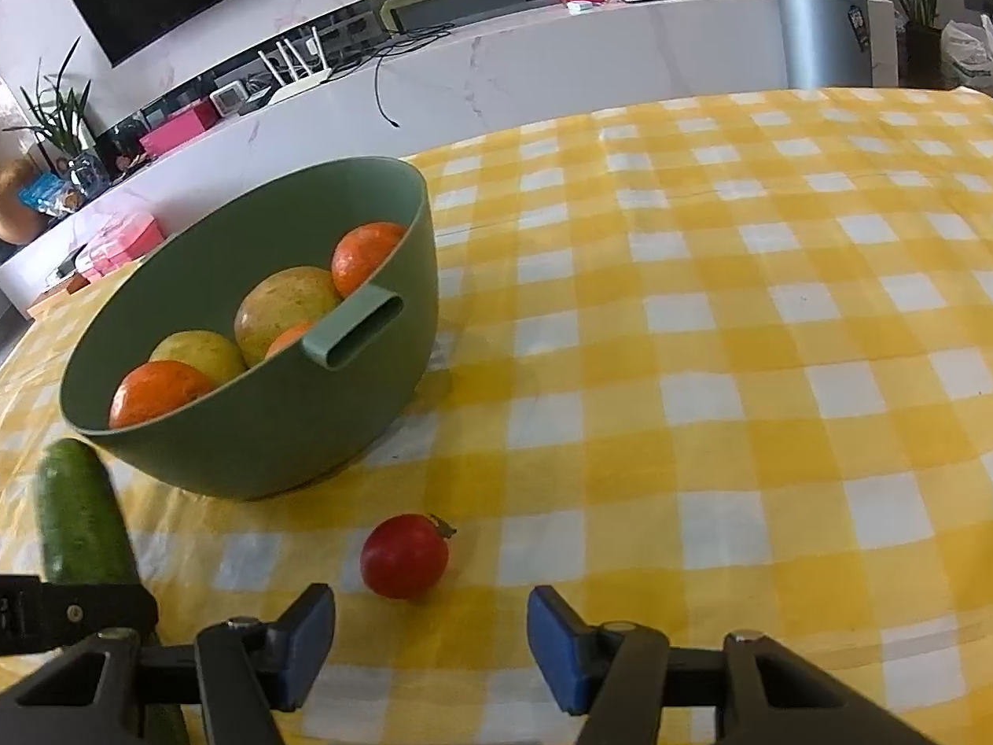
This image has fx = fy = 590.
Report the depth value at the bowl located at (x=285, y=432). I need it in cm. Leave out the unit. 21
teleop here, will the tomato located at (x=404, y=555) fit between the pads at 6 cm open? yes
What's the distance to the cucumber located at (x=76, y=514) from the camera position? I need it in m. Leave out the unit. 0.19
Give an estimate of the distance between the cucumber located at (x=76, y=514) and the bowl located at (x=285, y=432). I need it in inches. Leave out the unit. 3
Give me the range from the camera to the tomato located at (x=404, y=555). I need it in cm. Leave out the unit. 19
